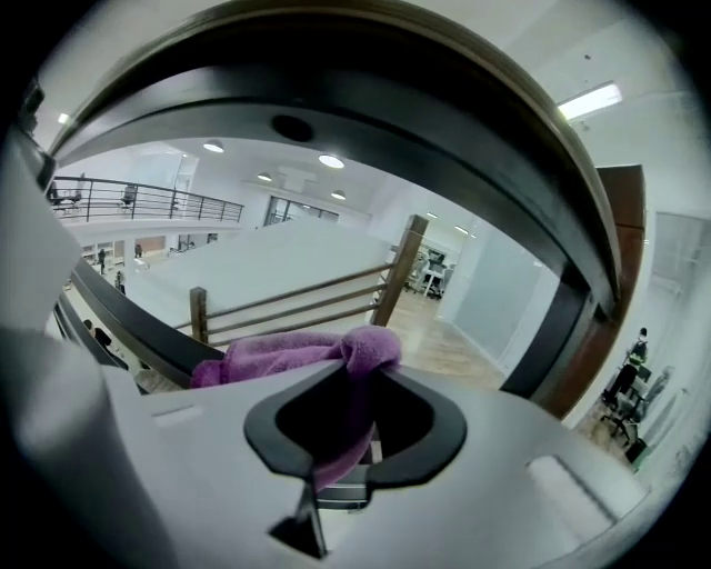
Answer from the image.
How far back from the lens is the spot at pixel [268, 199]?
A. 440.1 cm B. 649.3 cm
B
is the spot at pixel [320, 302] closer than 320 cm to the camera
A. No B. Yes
B
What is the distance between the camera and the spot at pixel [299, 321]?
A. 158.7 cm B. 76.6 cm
A
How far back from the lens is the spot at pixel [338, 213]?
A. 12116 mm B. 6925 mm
B
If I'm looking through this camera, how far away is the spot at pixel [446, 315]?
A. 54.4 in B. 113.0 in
B
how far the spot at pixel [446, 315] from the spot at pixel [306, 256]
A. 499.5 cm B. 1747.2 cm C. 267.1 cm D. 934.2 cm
C
